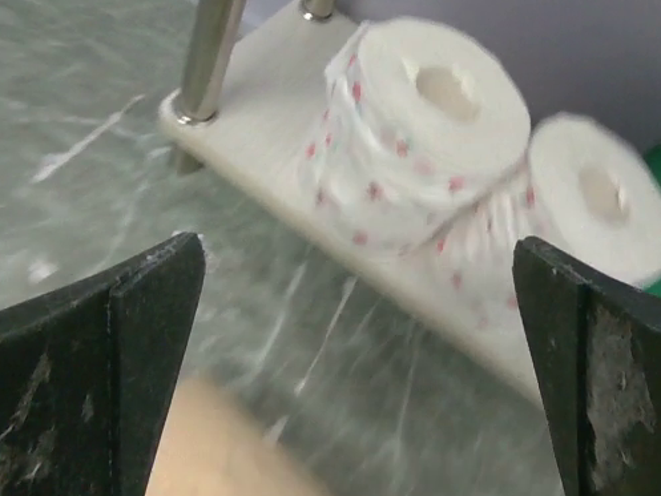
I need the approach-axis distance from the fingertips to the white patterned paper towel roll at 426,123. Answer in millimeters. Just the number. 112
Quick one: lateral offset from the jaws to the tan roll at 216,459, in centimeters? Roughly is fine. 7 left
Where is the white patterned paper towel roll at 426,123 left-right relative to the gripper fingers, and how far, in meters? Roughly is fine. 0.03 right
